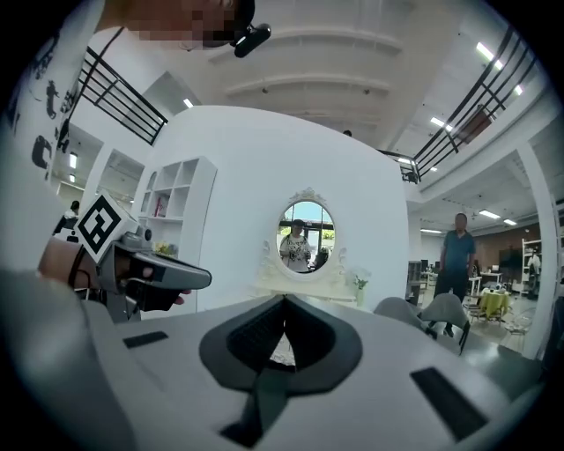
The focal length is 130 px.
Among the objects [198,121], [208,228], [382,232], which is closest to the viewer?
[382,232]

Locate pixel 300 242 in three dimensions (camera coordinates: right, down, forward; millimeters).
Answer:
(122, 120, 1019)

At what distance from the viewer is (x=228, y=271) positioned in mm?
1056

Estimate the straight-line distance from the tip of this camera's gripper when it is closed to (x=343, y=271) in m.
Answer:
0.946

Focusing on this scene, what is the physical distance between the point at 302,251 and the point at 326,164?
2.548 feet

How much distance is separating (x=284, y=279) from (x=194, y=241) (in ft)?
2.798

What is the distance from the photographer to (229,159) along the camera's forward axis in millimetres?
1245

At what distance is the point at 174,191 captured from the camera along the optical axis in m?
1.056

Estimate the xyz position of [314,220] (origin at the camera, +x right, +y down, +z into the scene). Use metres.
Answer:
(0.236, -0.052, 1.032)

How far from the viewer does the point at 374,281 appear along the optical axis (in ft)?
2.907

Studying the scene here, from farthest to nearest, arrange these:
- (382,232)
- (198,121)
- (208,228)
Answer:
(198,121), (208,228), (382,232)

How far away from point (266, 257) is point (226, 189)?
2.428ft

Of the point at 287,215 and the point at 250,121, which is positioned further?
the point at 250,121

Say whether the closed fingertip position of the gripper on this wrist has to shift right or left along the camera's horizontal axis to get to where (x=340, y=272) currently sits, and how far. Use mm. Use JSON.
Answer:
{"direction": "right", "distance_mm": 418}

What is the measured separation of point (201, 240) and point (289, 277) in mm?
874

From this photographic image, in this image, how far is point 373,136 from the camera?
3.709 m

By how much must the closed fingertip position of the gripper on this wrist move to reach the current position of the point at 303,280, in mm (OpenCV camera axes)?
(149, 338, 827)

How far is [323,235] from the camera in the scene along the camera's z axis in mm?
1000

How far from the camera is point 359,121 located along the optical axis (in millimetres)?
3470

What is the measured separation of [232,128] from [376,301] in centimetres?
230.8

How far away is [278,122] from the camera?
4.098ft

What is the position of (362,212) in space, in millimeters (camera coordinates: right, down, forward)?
(627, -116, 975)

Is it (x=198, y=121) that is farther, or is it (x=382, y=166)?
(x=198, y=121)

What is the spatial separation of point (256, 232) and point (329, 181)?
0.733 m

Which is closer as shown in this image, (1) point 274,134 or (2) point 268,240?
(2) point 268,240

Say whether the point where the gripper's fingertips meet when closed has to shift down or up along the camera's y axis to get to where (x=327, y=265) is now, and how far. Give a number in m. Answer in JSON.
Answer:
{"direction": "down", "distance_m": 0.225}

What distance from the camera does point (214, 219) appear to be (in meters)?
1.159
